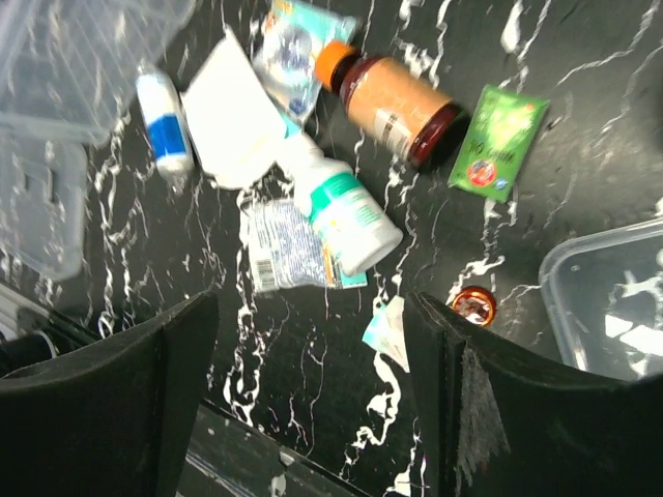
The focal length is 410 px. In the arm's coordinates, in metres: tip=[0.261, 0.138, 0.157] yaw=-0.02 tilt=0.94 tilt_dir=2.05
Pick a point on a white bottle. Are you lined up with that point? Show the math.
White bottle: at (348, 220)
Going straight down, the gripper lands at: (431, 261)
Gap right in the picture ≈ -0.039 m
Gap up in the picture ≈ 0.027 m
Picture right, in the arm's axes = (cos(yaw), sin(yaw)) = (cos(-0.02), sin(-0.02)) = (1.000, -0.020)
Picture up, in the arm's axes = (-sin(yaw), cos(yaw)) = (0.020, 1.000)
Move = gap right · picture right + gap up · picture up = -0.039 · (1.000, -0.020) + 0.027 · (0.020, 1.000) = (-0.038, 0.028) m
Target = tip + move = (0.261, 0.138) + (-0.038, 0.028) = (0.223, 0.166) m
Distance to move = √((-0.038)² + 0.028²) = 0.047 m
Lined up (within 0.02 m)? 0.047 ≥ 0.02, so no
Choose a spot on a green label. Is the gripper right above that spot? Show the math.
Green label: at (508, 118)
Going straight down, the gripper lands at: (431, 261)
Gap right in the picture ≈ 0.047 m
Gap up in the picture ≈ 0.083 m
Picture right, in the arm's axes = (cos(yaw), sin(yaw)) = (cos(-0.02), sin(-0.02)) = (1.000, -0.020)
Picture up, in the arm's axes = (-sin(yaw), cos(yaw)) = (0.020, 1.000)
Move = gap right · picture right + gap up · picture up = 0.047 · (1.000, -0.020) + 0.083 · (0.020, 1.000) = (0.049, 0.082) m
Target = tip + move = (0.261, 0.138) + (0.049, 0.082) = (0.310, 0.220) m
Distance to move = √(0.049² + 0.082²) = 0.096 m
Lined up (within 0.02 m)? 0.096 ≥ 0.02, so no
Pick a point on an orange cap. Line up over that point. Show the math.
Orange cap: at (333, 54)
Going straight down, the gripper lands at: (431, 261)
Gap right in the picture ≈ -0.054 m
Gap up in the picture ≈ 0.129 m
Picture right, in the arm's axes = (cos(yaw), sin(yaw)) = (cos(-0.02), sin(-0.02)) = (1.000, -0.020)
Picture up, in the arm's axes = (-sin(yaw), cos(yaw)) = (0.020, 1.000)
Move = gap right · picture right + gap up · picture up = -0.054 · (1.000, -0.020) + 0.129 · (0.020, 1.000) = (-0.051, 0.130) m
Target = tip + move = (0.261, 0.138) + (-0.051, 0.130) = (0.210, 0.268) m
Distance to move = √((-0.051)² + 0.130²) = 0.140 m
Lined up to begin with (within 0.02 m)? 0.140 ≥ 0.02, so no
